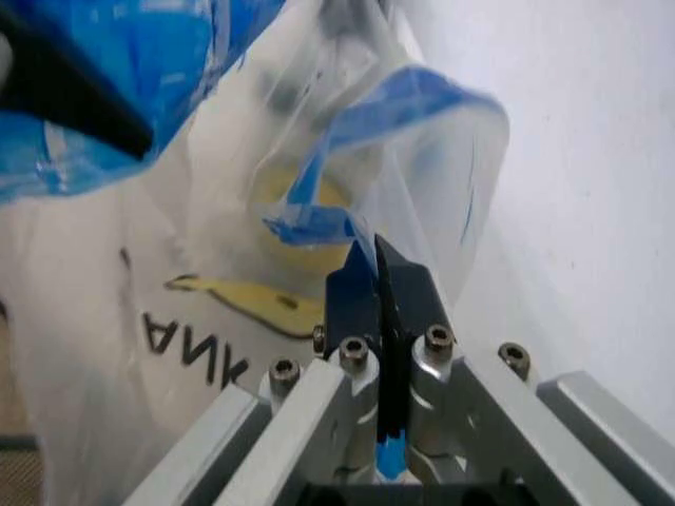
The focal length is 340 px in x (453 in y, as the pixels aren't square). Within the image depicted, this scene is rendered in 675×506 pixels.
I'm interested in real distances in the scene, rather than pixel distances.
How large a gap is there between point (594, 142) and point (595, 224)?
5.2 cm

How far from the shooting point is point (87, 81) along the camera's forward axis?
100 mm

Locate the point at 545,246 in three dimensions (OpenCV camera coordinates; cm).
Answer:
(19.5, -0.4, 31.2)

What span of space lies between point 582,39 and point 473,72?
0.277ft

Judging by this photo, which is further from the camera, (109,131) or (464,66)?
(464,66)

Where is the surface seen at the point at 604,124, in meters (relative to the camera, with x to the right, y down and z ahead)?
(0.226, -0.080, 0.283)

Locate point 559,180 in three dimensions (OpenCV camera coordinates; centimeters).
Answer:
(20.0, -4.8, 30.0)

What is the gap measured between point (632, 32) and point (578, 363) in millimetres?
214

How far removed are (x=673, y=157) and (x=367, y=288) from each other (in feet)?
1.018

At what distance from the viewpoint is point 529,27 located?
0.290 metres

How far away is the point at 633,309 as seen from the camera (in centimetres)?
29.6

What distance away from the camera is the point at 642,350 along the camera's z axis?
0.978ft

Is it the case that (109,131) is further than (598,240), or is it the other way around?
(598,240)

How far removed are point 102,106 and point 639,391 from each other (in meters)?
0.419

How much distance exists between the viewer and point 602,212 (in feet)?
0.961

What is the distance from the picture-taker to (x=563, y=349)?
1.051 ft

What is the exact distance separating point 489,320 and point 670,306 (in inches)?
5.53

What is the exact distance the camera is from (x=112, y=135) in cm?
11.1

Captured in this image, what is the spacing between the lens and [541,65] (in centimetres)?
29.2

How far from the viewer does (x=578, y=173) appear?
295 millimetres
